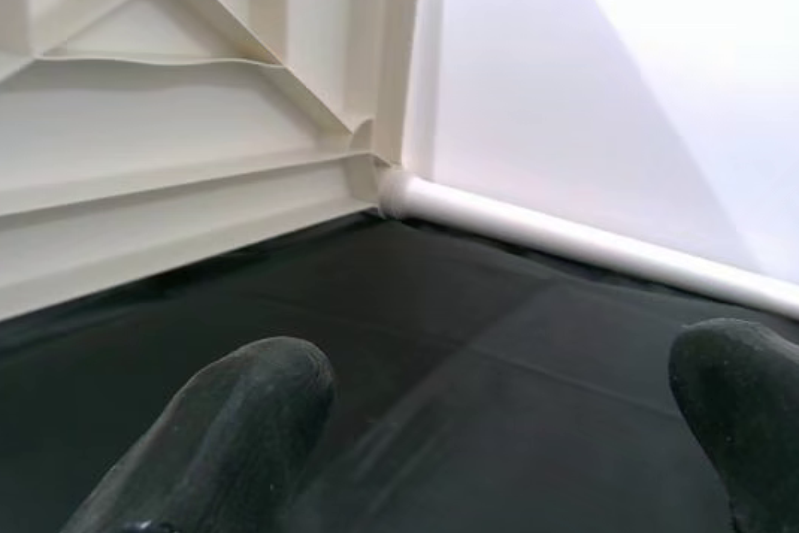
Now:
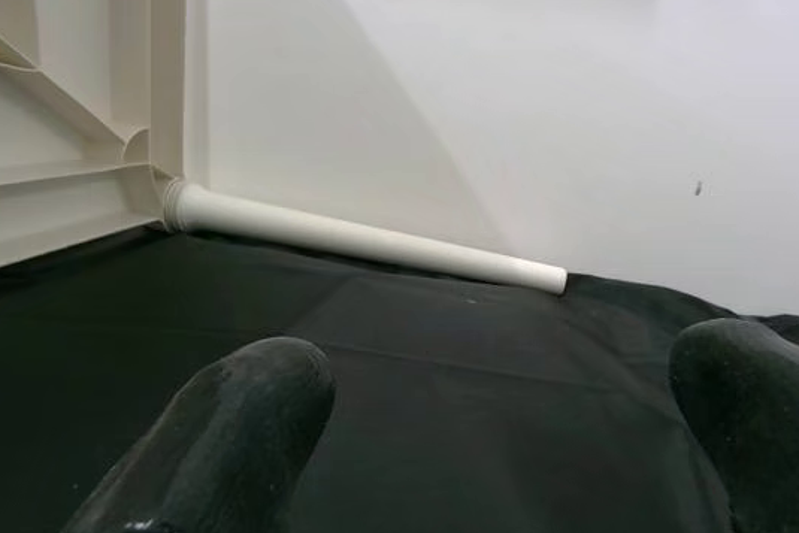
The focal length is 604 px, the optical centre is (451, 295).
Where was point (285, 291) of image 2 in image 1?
[483, 292]
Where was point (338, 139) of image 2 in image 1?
[557, 131]
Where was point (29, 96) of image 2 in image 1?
[274, 90]
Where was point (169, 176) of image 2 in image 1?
[388, 164]
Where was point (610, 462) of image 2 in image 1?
out of view
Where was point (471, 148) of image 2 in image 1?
[707, 144]
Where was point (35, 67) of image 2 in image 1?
[282, 64]
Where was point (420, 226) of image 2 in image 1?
[638, 228]
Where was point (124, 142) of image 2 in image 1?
[351, 132]
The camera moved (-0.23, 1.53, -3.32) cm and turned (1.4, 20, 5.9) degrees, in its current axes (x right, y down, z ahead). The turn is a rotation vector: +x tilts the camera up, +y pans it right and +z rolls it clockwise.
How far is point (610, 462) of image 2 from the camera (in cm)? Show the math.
Match in image 1: out of view, so can't triangulate
Depth ≈ 25.9 cm
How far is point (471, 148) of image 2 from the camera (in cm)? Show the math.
Match in image 1: (707, 144)
Lens distortion: small
With the camera's turn undone = (707, 144) rotated by (-1.4, -20, -5.9) degrees = (468, 157)
Parallax in y = 157 − 148 = 9 px, too small to triangulate
Depth ≈ 57.2 cm
